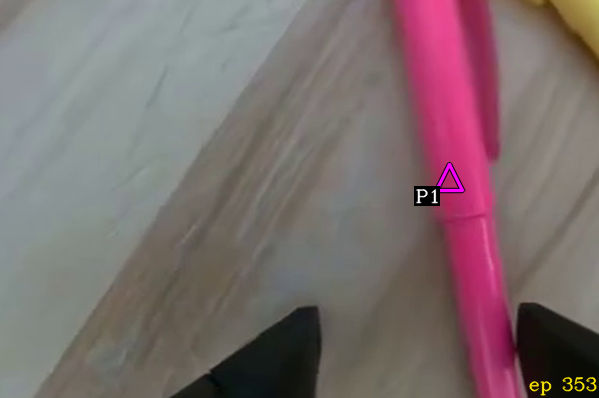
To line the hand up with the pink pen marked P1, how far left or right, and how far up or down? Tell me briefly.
0.6 cm right and 3.1 cm up.
